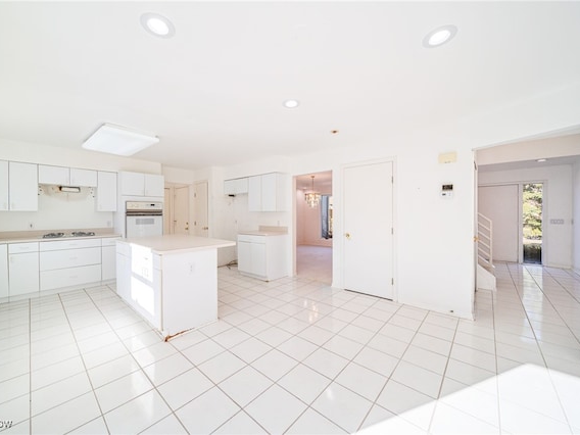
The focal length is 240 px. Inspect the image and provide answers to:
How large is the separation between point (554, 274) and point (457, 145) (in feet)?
15.2

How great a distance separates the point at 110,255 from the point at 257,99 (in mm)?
3920

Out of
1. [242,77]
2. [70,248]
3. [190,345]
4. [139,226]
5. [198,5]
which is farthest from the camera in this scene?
[139,226]

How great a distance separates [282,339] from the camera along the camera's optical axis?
2482 millimetres

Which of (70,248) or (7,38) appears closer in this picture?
(7,38)

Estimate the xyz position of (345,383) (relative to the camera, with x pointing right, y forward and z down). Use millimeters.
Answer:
(422, 1861, 1275)

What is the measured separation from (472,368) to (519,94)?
2595 millimetres

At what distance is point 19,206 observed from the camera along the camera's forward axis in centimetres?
362

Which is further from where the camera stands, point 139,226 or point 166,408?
point 139,226

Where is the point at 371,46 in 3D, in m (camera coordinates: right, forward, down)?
(0.55, 1.66, -1.17)

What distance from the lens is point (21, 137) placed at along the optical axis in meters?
3.42

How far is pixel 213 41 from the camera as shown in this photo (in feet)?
5.14

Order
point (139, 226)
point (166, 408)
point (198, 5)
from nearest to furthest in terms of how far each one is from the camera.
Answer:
point (198, 5) → point (166, 408) → point (139, 226)

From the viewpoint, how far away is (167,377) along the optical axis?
1.88m

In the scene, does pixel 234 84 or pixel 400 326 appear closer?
pixel 234 84

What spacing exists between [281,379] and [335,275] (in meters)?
2.54

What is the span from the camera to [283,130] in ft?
10.9

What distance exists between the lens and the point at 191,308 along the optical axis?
2.67 meters

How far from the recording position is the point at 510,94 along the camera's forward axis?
7.95 ft

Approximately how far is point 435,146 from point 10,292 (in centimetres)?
631

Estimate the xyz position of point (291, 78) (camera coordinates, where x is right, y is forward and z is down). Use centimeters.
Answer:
(1, 203, -118)

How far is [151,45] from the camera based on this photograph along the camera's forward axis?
1581 mm

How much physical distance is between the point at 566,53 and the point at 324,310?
323cm
